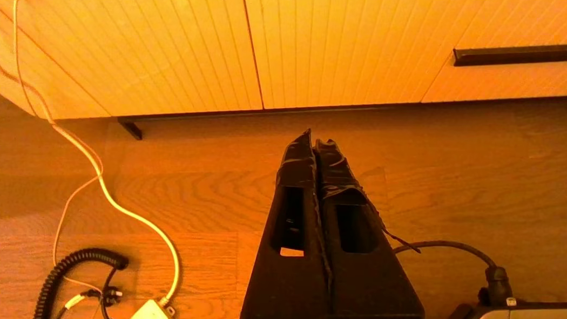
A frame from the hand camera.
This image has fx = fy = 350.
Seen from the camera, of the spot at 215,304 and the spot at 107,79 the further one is the spot at 215,304.
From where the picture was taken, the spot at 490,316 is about 0.463 meters away.
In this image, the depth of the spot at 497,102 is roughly 0.844 meters.
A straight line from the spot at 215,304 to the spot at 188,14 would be 0.564 meters long.
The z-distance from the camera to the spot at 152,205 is 0.814 meters.
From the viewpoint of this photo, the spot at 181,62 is 0.563 meters away.
